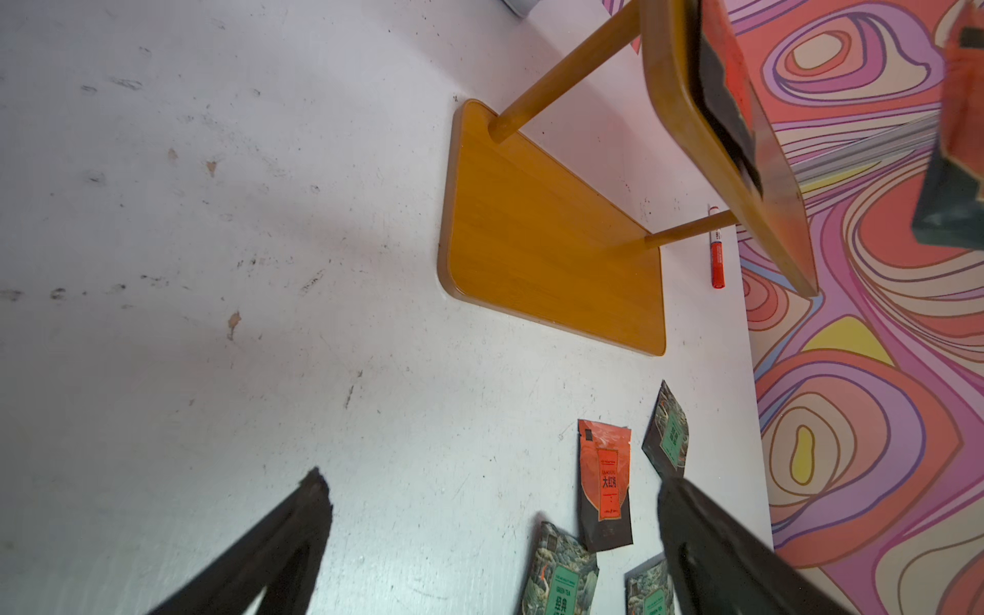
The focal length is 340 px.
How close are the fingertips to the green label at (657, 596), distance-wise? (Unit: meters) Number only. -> 0.321
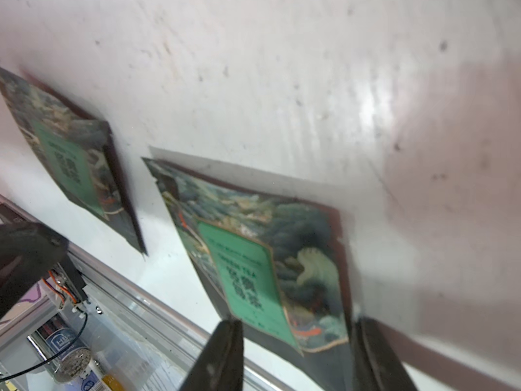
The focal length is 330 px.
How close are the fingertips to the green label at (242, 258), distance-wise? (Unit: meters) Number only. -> 0.033
